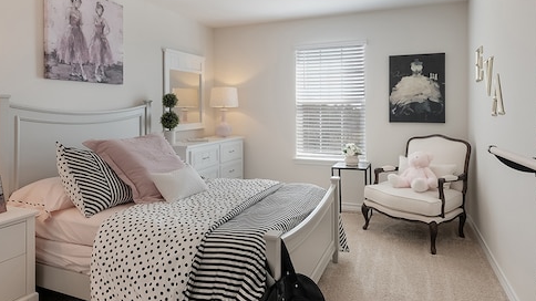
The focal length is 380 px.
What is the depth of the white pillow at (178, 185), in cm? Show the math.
Edges: (157, 190), (200, 176)
Real size ≈ 31.3 cm
Apparent size = sqrt((200 - 157)^2 + (190 - 176)^2) = 45 px
Distance = focal length * real size / apparent size = 380 * 31.3 / 45 = 264.3 cm
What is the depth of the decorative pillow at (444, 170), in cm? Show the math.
Edges: (432, 171), (457, 167)
Real size ≈ 24.9 cm
Apparent size = sqrt((457 - 432)^2 + (171 - 167)^2) = 25 px
Distance = focal length * real size / apparent size = 380 * 24.9 / 25 = 378.5 cm
